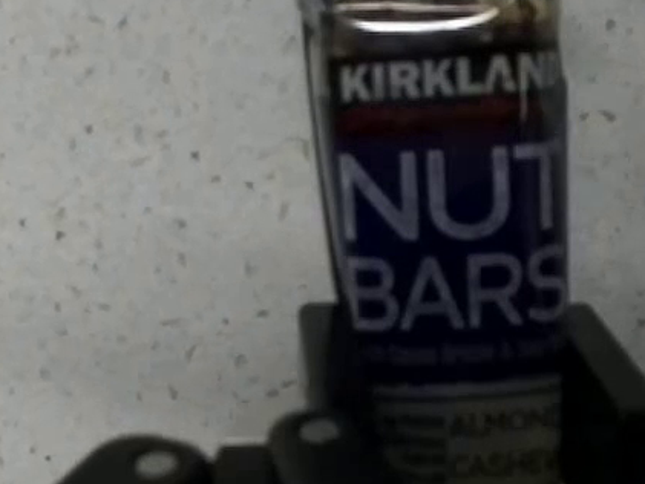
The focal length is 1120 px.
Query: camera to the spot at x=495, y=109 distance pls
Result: ~0.138 m
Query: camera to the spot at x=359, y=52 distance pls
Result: ~0.137 m
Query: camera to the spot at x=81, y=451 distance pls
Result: ~0.267 m
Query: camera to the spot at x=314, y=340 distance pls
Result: ~0.158 m
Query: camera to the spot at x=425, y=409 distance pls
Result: ~0.151 m
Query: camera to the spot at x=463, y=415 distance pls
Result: ~0.151 m
